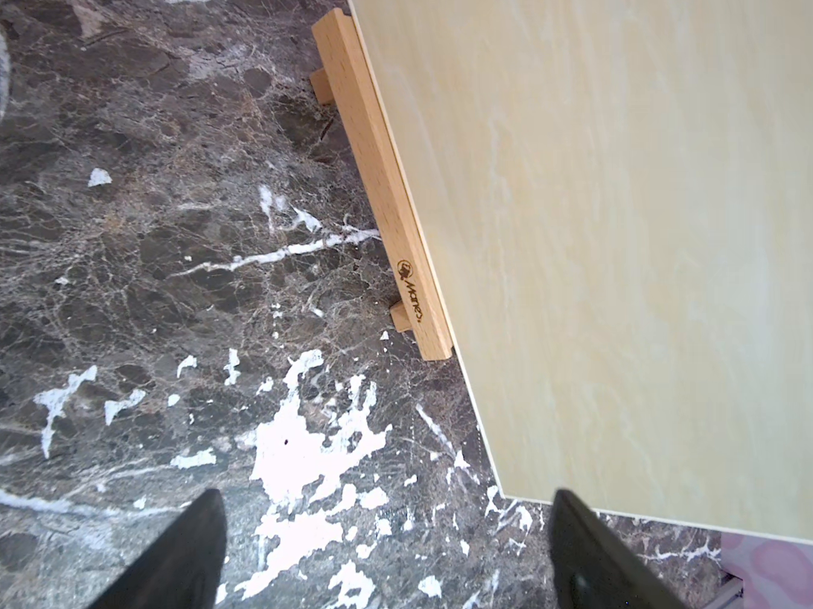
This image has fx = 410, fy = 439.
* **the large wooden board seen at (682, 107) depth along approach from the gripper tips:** 10 centimetres.
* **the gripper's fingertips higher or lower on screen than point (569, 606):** Higher.
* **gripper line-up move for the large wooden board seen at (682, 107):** 11 centimetres to the right, 7 centimetres up.
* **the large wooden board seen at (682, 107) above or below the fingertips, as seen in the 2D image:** Above.
